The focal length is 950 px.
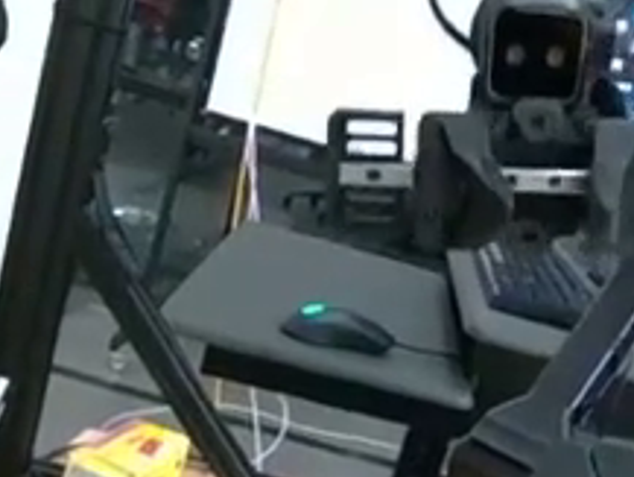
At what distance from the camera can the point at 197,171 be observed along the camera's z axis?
348.1 centimetres

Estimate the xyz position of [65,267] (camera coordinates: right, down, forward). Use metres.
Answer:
(-0.166, 0.022, 0.693)

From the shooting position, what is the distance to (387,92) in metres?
3.17

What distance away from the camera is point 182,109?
347.8 cm

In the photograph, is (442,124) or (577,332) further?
(577,332)

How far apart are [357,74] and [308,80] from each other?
0.534ft

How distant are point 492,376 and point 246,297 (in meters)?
0.34

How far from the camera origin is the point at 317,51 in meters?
3.18

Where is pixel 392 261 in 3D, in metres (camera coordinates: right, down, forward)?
(0.133, 0.040, 1.619)

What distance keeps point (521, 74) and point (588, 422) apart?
388 millimetres

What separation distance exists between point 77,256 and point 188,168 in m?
2.82

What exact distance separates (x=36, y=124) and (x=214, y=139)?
2699 mm

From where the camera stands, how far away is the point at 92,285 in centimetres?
70.1

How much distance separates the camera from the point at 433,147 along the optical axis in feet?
1.37

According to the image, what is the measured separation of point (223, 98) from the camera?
330.6 cm

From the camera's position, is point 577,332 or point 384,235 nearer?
point 384,235

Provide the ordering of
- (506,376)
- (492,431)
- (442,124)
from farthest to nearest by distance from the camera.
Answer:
(506,376) → (492,431) → (442,124)

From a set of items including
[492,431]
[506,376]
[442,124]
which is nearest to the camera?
[442,124]

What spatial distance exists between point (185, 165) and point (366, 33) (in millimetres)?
807

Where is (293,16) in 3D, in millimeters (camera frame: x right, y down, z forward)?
(-57, -708, 3182)

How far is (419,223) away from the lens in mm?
428

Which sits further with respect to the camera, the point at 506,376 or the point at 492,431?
the point at 506,376

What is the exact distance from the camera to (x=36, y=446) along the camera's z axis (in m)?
0.75
